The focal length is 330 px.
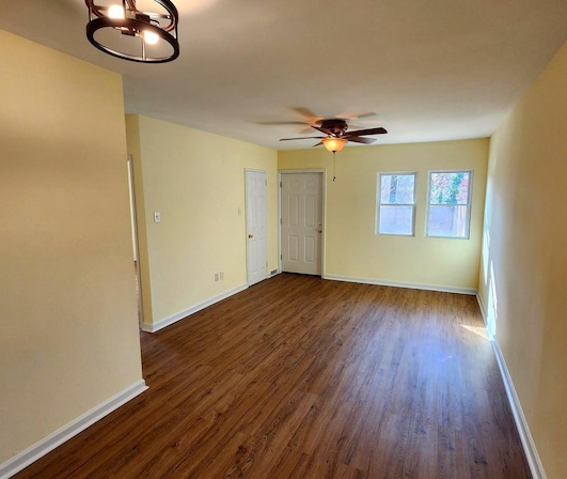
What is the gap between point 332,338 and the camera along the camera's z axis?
12.2ft

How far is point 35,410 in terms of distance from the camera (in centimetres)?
207

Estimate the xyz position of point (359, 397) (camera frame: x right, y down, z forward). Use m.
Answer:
(0.62, 1.28, 2.63)

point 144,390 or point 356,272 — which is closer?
point 144,390

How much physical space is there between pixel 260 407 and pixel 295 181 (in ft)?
15.0

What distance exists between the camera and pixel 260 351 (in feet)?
11.2

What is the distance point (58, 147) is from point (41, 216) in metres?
0.45

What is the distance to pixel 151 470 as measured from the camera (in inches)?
76.8

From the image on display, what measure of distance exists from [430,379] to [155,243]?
10.5 ft

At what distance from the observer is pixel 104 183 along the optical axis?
2418 millimetres

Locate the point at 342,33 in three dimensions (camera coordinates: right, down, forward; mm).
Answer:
(315, -1089, 1789)

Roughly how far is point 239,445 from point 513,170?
3.23 m

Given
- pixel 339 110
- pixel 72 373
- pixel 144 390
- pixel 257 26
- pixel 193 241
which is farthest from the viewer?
pixel 193 241

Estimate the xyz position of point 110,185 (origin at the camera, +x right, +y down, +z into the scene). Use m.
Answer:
(-1.25, -0.39, 2.46)

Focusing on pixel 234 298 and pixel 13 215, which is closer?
pixel 13 215

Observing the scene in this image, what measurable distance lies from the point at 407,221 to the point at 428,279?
1037 mm

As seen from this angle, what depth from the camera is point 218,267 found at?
16.3ft

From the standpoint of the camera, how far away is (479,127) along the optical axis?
163 inches

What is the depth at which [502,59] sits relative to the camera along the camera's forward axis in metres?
2.10

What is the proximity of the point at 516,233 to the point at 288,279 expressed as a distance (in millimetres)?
4109

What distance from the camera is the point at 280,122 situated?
3870mm

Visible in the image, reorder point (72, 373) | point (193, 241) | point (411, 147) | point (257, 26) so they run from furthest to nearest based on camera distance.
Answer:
point (411, 147), point (193, 241), point (72, 373), point (257, 26)

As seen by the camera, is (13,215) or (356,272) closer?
(13,215)
